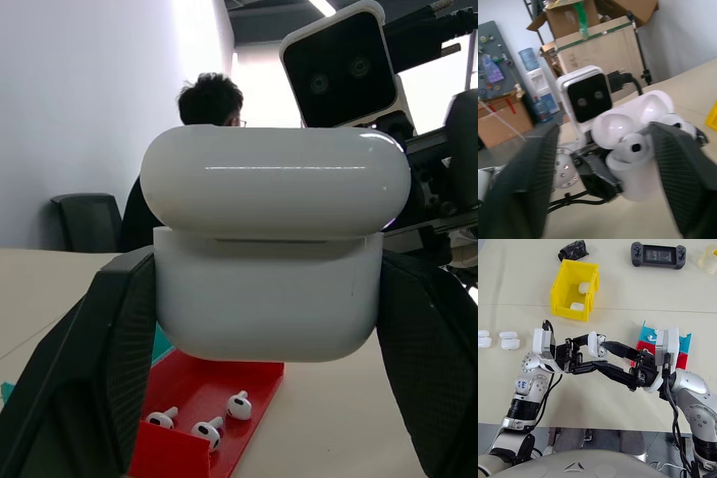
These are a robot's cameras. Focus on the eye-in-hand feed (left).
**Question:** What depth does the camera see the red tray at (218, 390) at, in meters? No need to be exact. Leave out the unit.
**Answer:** 0.34

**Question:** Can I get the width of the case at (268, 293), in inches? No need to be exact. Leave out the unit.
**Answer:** 2

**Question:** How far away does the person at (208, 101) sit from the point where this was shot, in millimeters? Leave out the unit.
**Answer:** 1067

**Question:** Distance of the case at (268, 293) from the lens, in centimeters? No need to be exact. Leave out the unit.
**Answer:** 9

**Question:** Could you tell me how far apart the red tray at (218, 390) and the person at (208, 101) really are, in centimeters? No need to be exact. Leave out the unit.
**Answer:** 88

